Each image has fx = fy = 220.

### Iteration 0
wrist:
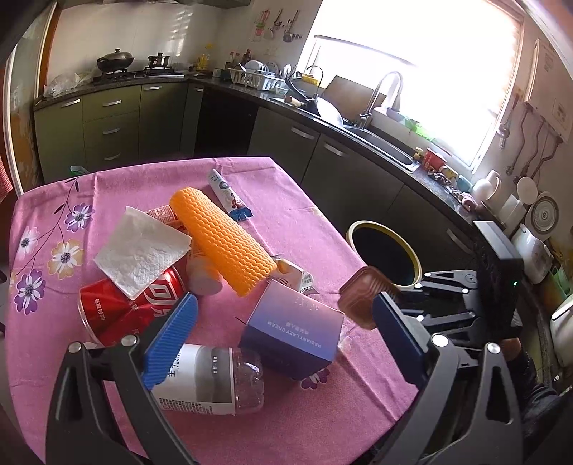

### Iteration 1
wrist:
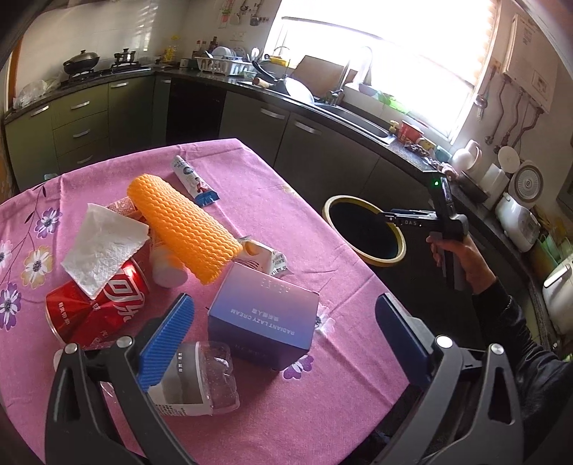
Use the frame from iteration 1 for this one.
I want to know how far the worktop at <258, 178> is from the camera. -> The worktop at <258, 178> sits about 42.4 cm away.
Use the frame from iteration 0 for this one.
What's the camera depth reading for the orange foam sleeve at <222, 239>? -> Approximately 22.1 cm.
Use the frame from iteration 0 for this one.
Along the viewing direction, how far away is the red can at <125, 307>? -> 14.7 cm, roughly.
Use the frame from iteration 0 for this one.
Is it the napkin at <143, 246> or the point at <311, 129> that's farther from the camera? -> The point at <311, 129> is the farther one.
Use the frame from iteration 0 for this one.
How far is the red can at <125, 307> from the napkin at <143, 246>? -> roughly 7.3 cm
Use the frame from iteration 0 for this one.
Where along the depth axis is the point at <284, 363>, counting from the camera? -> Looks like 18.2 cm.
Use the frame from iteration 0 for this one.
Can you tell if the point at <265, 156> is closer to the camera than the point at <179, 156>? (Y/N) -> Y
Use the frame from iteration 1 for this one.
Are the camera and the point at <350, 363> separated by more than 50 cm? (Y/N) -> N
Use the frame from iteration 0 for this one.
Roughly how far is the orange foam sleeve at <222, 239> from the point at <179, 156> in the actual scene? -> Around 190.8 cm, point to point.
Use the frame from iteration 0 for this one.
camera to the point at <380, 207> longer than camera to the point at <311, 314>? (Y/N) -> Y
